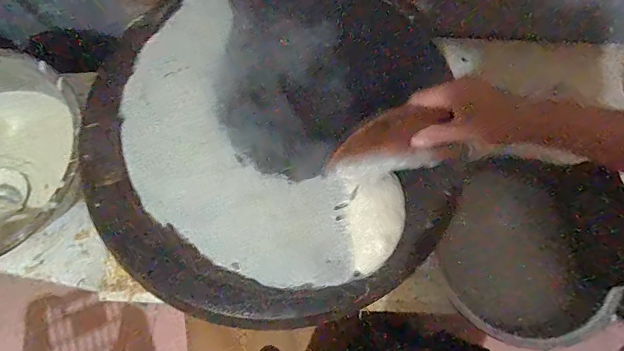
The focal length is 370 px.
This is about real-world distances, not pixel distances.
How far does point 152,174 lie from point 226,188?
102mm

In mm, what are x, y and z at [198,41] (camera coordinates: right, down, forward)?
(-174, -204, 557)

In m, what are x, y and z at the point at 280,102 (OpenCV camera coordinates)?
(-0.046, -0.105, 0.531)

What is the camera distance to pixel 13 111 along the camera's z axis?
31.59 inches

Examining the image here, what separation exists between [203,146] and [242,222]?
11.8 centimetres

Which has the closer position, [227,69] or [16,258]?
[227,69]

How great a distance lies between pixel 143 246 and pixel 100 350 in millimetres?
1051

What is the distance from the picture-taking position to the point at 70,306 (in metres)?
1.259

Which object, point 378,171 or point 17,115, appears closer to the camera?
point 378,171

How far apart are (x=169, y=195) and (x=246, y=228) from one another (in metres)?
0.110

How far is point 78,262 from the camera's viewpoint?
76.3 centimetres

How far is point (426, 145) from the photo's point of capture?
1.412 feet

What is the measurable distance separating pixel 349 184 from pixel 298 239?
0.328ft

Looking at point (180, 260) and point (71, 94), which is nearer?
point (180, 260)

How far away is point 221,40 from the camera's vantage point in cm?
56.0

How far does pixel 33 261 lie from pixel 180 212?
492 millimetres

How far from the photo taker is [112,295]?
2.509ft

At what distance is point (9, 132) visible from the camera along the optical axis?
0.782m

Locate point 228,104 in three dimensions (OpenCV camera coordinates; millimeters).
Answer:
(-121, -104, 533)

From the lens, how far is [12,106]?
0.804 metres

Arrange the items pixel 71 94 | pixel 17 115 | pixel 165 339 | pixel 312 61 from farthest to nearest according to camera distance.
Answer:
pixel 165 339 > pixel 17 115 > pixel 71 94 > pixel 312 61

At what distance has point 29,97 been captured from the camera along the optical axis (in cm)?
81.7

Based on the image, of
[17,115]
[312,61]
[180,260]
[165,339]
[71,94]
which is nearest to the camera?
[180,260]
